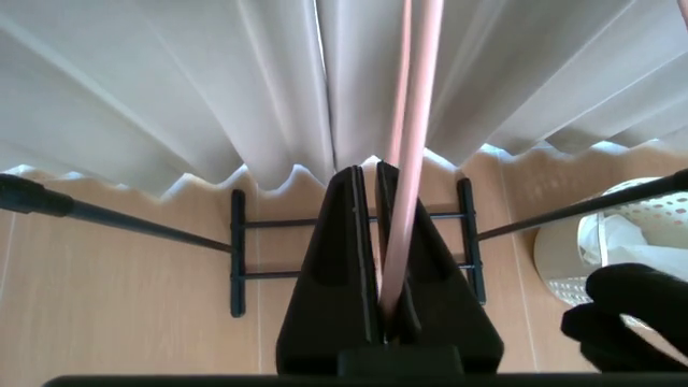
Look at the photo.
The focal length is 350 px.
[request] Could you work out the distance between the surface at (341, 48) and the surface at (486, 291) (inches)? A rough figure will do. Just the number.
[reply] 36
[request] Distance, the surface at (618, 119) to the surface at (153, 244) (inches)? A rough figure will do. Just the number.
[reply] 57
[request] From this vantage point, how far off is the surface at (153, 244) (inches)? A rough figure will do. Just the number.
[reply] 46
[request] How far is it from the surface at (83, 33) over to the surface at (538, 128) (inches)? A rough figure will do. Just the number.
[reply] 42
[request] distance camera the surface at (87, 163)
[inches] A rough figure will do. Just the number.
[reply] 34
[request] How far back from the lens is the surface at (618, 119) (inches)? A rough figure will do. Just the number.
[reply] 37
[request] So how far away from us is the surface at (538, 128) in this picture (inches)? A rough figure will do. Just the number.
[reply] 40
